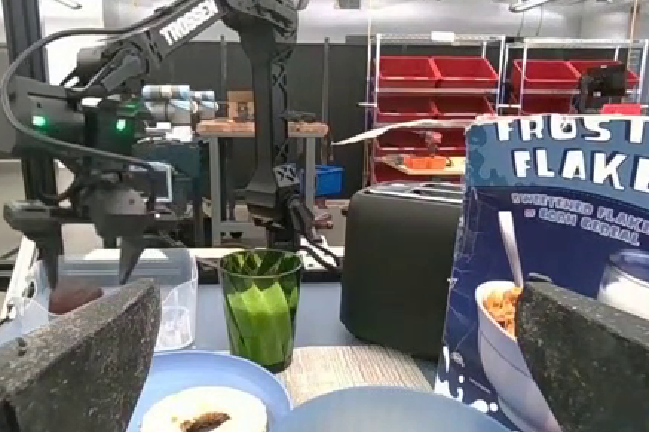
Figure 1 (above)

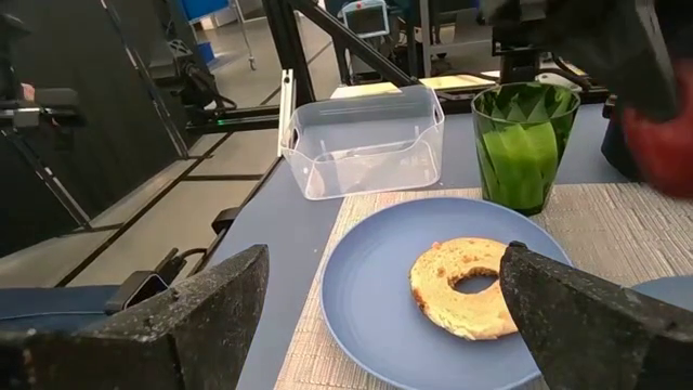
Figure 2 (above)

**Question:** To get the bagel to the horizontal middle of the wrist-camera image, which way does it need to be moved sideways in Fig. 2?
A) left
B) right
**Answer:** A)

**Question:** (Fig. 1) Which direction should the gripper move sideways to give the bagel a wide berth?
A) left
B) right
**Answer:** B)

